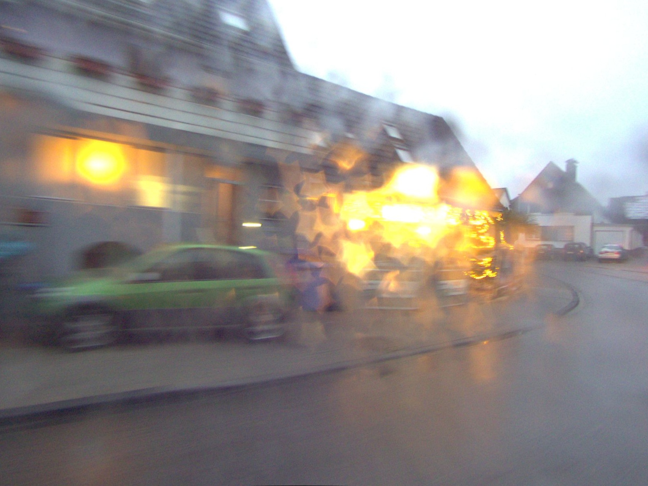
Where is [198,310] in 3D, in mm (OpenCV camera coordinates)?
(-1819, 931, 5678)

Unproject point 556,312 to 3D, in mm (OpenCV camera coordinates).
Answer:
(5796, 1682, 10294)

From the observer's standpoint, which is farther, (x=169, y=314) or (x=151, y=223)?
(x=151, y=223)

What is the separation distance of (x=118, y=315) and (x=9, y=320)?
273 centimetres

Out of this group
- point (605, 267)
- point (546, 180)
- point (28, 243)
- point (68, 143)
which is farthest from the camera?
point (546, 180)

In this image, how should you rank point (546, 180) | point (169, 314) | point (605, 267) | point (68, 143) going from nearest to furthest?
point (169, 314), point (68, 143), point (605, 267), point (546, 180)

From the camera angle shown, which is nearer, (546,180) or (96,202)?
(96,202)

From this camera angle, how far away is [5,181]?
7051 mm

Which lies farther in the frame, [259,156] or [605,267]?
[605,267]

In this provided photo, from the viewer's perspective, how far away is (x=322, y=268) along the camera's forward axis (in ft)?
29.2

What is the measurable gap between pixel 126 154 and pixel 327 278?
5097mm

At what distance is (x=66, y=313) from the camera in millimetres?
5109

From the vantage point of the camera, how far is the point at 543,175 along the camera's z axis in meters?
43.8

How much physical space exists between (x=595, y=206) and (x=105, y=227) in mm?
45619

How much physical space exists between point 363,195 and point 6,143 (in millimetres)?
7127

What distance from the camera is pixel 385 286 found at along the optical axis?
30.3ft

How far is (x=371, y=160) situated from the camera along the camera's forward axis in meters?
14.6

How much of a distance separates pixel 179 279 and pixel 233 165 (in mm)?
4889

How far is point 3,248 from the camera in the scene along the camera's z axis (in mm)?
6246

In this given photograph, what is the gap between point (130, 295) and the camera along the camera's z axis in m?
5.26

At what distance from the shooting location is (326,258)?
9285mm

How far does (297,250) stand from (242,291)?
3436mm

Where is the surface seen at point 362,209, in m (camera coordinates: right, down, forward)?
(1.25, -1.08, 13.30)
